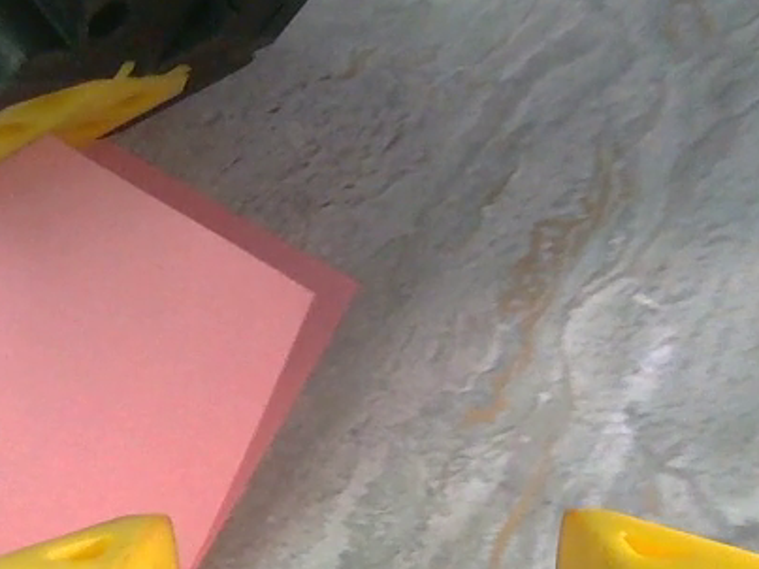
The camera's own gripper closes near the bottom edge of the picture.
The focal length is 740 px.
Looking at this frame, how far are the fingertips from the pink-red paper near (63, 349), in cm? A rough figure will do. 6
